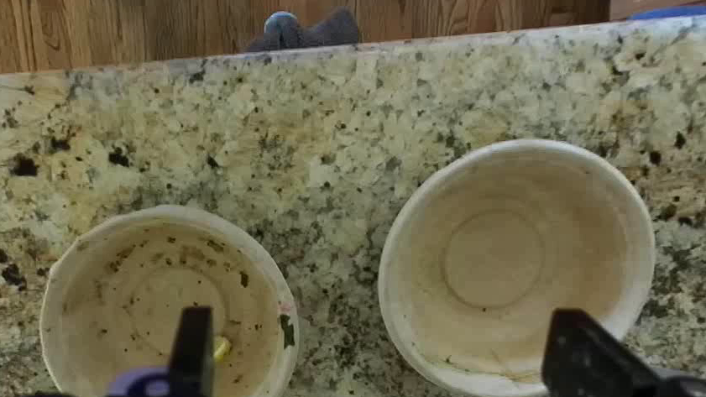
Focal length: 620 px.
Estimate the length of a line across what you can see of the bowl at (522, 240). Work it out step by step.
Real size ≈ 20.8 cm
Opposite edges: (398, 348), (629, 182)
Apparent size = √((629 - 398)² + (348 - 182)²) = 284 px
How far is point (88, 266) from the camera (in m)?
0.498
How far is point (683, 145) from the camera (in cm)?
50.2
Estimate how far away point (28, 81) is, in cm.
49.8
